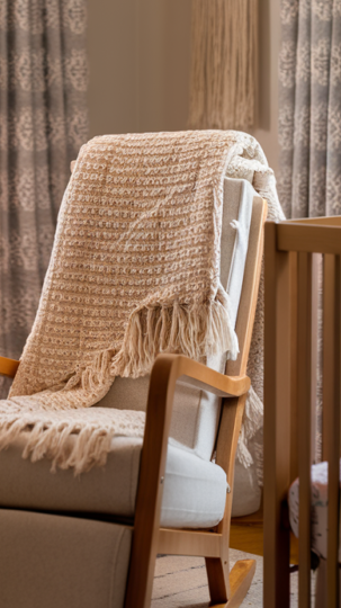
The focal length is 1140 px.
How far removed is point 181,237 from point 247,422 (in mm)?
467

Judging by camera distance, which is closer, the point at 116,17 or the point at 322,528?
the point at 322,528

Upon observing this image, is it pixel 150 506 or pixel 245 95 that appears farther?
pixel 245 95

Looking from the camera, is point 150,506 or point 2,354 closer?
point 150,506

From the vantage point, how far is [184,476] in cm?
205

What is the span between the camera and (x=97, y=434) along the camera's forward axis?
1957 millimetres

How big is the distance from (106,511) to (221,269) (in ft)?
2.04

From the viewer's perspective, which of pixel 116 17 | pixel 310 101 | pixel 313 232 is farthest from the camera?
pixel 116 17

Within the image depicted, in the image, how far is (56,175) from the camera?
11.6 ft

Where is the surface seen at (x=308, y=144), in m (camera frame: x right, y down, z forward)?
(0.39, -0.44, 3.17)

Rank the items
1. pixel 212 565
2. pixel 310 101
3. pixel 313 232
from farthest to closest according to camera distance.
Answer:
pixel 310 101, pixel 212 565, pixel 313 232

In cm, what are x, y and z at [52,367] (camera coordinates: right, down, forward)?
(-26, 14, 248)

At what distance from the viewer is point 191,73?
364cm

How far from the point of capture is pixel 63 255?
8.35 feet

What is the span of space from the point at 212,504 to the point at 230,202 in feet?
2.07

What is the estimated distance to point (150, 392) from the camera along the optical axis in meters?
1.93

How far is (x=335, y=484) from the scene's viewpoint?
5.70 feet

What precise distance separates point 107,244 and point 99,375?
296mm

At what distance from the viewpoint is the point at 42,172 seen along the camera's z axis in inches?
137

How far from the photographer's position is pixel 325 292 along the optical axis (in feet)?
5.81

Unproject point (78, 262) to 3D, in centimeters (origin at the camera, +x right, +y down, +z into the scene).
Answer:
(-21, -9, 252)

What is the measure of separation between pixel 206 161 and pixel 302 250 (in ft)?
2.17

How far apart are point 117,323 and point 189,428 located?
0.30 m
